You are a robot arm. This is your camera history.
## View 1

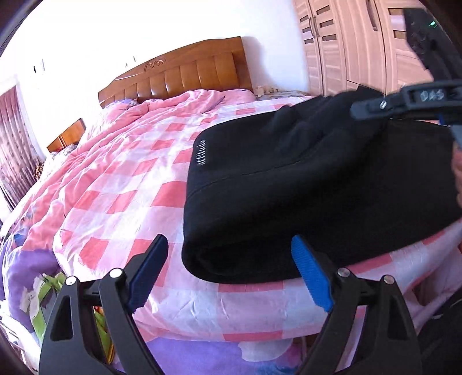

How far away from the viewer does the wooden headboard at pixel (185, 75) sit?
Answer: ~139.7 centimetres.
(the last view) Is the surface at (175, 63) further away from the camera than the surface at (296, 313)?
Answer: Yep.
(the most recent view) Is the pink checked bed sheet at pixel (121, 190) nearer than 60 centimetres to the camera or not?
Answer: Yep.
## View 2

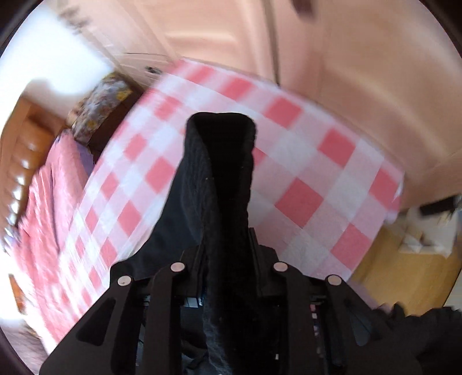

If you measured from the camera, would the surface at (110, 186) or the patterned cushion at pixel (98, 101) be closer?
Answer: The surface at (110, 186).
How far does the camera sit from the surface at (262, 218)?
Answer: ~25.8 centimetres.
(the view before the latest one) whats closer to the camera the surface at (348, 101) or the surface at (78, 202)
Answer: The surface at (348, 101).
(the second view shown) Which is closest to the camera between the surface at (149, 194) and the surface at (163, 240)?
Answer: The surface at (163, 240).
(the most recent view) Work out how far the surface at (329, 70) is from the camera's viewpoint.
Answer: ~18.7 centimetres.
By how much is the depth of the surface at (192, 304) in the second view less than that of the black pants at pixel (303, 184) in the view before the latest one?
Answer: 5.0 centimetres.
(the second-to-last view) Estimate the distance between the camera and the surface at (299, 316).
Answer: ~11.0 centimetres.
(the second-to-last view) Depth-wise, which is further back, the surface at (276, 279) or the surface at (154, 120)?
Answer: The surface at (154, 120).
